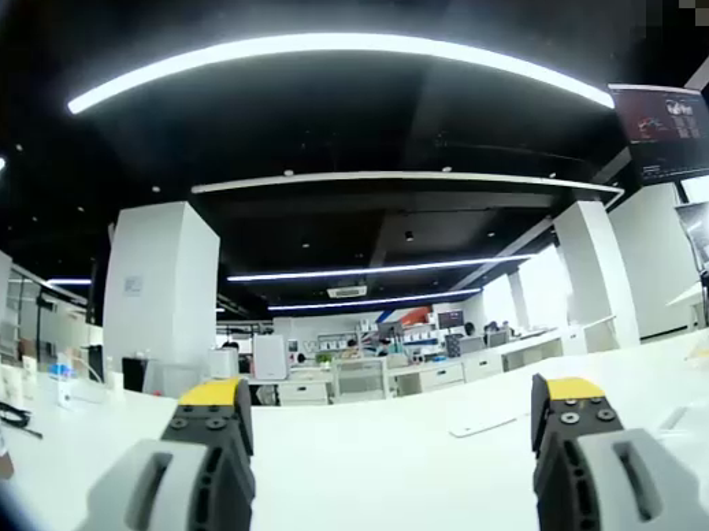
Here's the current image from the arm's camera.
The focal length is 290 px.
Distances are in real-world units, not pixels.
Any idea how far pixel (x=319, y=381) is from pixel (x=408, y=2)? Roughly is fine.
Answer:
~2.9m
What's the camera's distance to pixel (x=319, y=381)? Roughly is fine.
Answer:
~2.2m
Checking: how far is pixel (x=408, y=2) from my camera right now? Roughly is fine.
Answer:
~1.3m
Between pixel (x=449, y=263) and pixel (x=160, y=185), what's the distance? Roughly is fine.
Answer:
~4.8m
